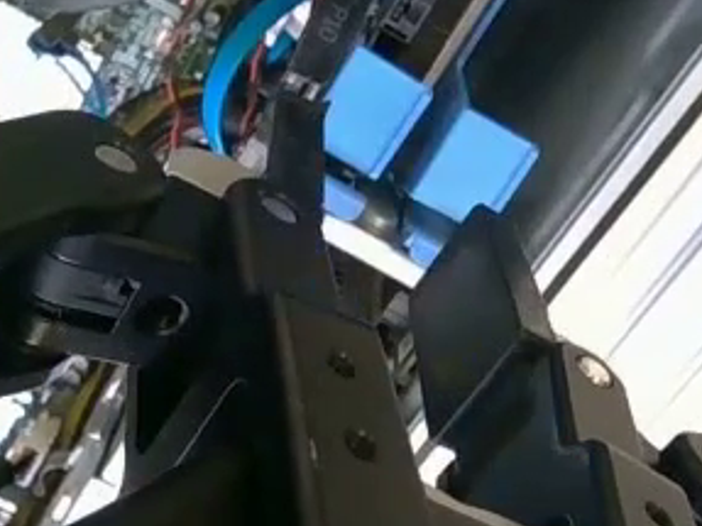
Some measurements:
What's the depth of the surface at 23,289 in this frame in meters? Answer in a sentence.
Relative to the camera, the surface at 23,289 sits at a depth of 0.104 metres.
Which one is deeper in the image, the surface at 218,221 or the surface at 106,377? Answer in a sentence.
For the surface at 106,377 versus the surface at 218,221, the deeper object is the surface at 106,377.
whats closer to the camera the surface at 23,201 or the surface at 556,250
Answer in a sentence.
Looking at the surface at 23,201 and the surface at 556,250, what sits nearer the lens is the surface at 23,201.
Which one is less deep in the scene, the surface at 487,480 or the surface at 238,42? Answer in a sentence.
Between the surface at 487,480 and the surface at 238,42, the one more in the foreground is the surface at 487,480.
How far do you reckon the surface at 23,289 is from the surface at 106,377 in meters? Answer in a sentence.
The distance from the surface at 23,289 to the surface at 106,377 is 0.310 metres.
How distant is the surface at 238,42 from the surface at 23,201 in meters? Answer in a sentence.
From the surface at 23,201 to the surface at 238,42 it is 0.172 metres.
